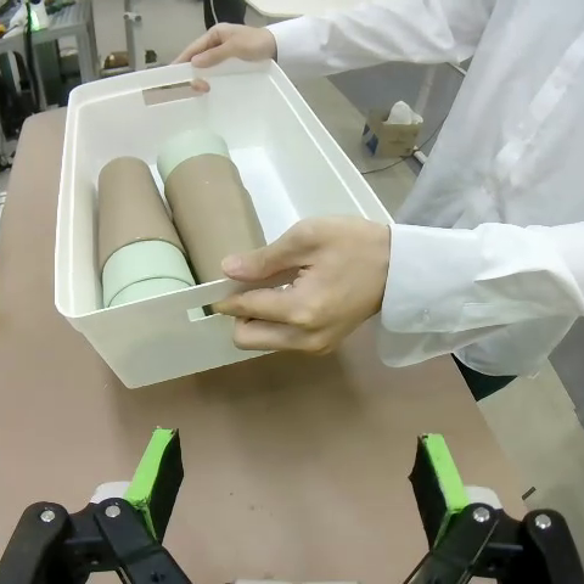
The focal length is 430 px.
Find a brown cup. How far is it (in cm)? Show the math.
Pixel: (213, 212)
Edge pixels: (178, 229), (251, 199)
Size in the image = √((251 - 178)² + (229 - 199)²) = 79 px
True size ≈ 7.7 cm
Depth = focal length × true size / size in the image = 430 × 7.7 / 79 = 41.9 cm
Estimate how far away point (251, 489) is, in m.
0.432
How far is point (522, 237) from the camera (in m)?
0.292
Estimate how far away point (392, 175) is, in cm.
232.5
